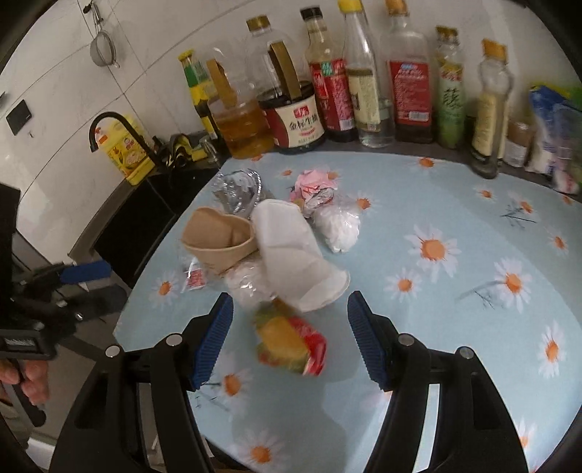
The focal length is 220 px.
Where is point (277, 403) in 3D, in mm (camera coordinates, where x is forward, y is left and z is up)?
(158, 10, -141)

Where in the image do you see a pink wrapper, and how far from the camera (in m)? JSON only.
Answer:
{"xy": [314, 180], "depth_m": 0.244}

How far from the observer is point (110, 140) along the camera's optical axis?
496 mm

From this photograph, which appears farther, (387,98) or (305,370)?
(387,98)

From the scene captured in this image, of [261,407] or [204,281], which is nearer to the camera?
[261,407]

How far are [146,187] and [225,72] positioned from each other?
0.523 metres

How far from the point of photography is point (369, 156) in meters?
0.317

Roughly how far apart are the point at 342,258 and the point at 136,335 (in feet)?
0.977

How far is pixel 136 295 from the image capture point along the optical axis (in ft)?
0.956

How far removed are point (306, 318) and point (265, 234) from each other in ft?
0.289

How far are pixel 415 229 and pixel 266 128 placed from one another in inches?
12.77

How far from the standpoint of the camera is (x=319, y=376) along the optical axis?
16.4 centimetres

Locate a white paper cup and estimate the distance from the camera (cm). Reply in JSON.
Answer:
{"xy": [294, 255], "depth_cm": 16.7}

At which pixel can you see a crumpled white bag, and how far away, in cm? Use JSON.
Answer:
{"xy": [338, 226], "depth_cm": 20.7}

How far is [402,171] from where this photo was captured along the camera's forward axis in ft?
0.905

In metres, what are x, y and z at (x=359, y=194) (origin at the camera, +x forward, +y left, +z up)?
(0.275, -0.091, 0.061)

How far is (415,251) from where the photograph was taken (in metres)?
0.203

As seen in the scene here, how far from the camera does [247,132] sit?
1.285 feet

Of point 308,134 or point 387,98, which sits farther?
point 308,134

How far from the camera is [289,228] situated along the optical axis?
179 millimetres

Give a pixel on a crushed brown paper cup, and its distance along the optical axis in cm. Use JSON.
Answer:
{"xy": [218, 237], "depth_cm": 21.3}
